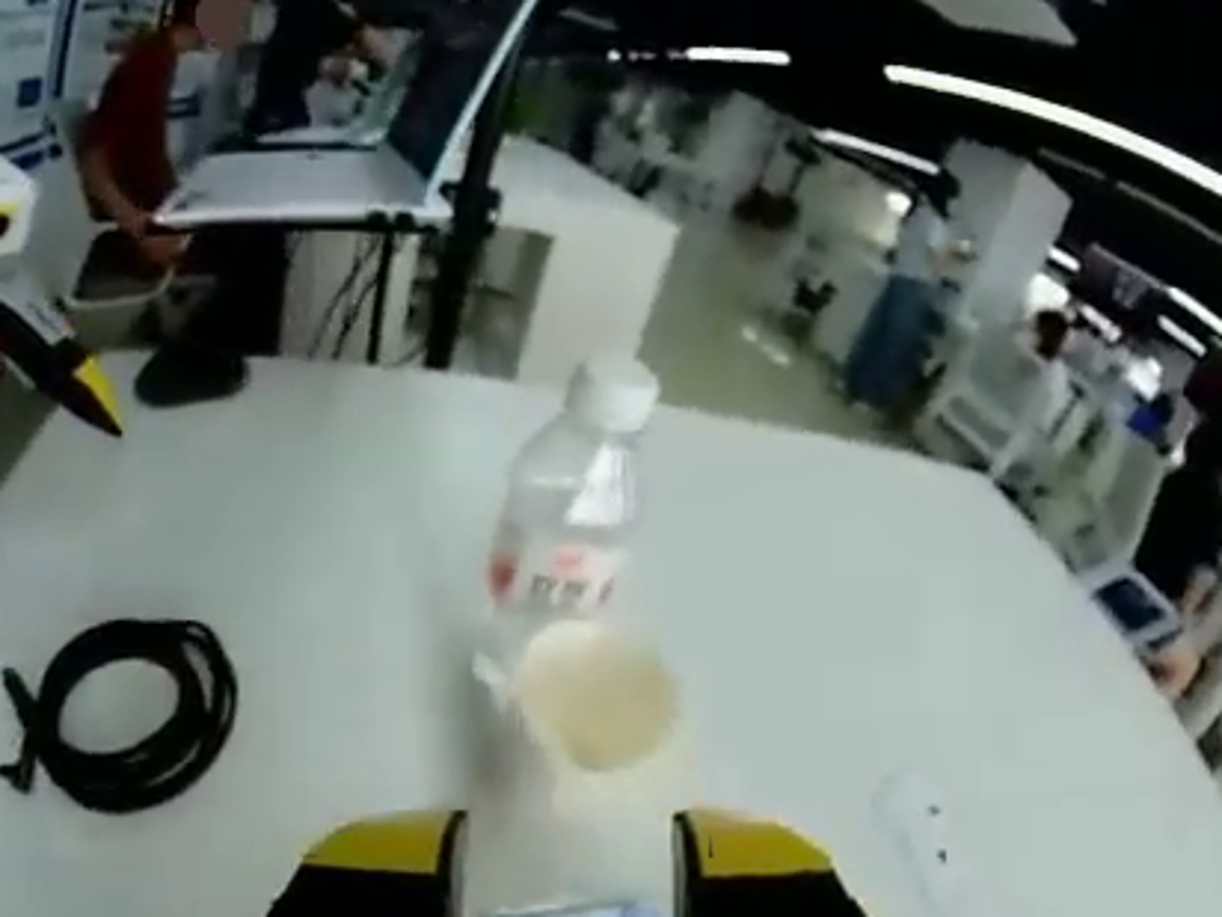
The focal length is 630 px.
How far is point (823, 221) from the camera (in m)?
4.572
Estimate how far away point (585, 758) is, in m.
0.214
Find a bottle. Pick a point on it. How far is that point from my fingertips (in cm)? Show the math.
Where the fingertips would meet: pixel (609, 794), depth ≈ 12.8 cm
Bottle: pixel (562, 541), depth ≈ 25.4 cm
Forward = object depth − fingertip depth = 25.4 − 12.8 = 12.6 cm
Right of the fingertips ≈ -0.9 cm
Down from the fingertips ≈ -5.4 cm
Straight-line distance = √(forward² + right² + down²) = √(12.6² + (-0.9)² + (-5.4)²) = 13.7 cm
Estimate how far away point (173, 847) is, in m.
0.207
